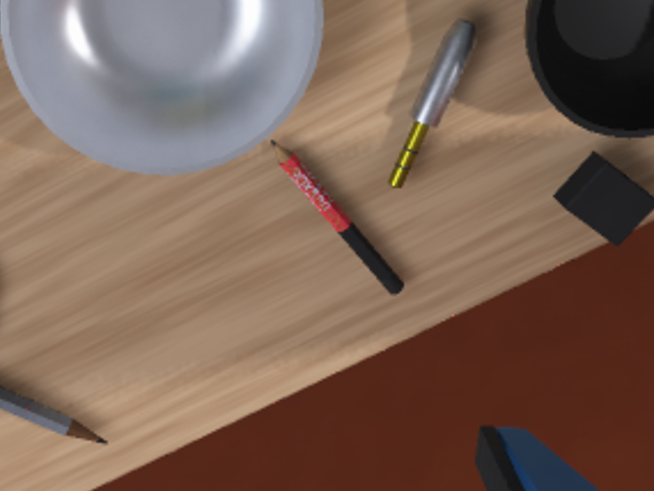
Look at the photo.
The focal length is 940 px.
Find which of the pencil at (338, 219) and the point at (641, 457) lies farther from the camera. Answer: the point at (641, 457)
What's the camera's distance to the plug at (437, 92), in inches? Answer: 14.6 in
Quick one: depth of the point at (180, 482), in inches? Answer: 38.5 in
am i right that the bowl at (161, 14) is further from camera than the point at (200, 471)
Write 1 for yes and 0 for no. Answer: 0
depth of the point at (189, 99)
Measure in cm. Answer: 36.0 cm
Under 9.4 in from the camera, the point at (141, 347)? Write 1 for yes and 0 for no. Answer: 0
